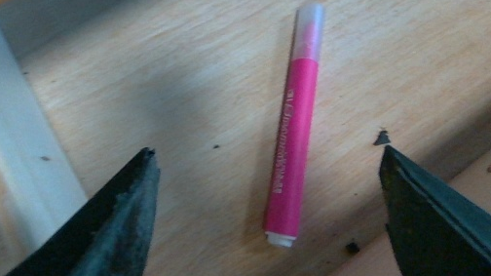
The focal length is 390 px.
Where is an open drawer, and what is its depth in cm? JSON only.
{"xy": [157, 73], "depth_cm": 22.5}
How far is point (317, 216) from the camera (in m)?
0.200
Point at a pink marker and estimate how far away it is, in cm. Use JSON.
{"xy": [292, 131], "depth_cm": 20.5}
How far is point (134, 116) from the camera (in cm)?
21.7
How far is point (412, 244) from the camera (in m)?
0.084
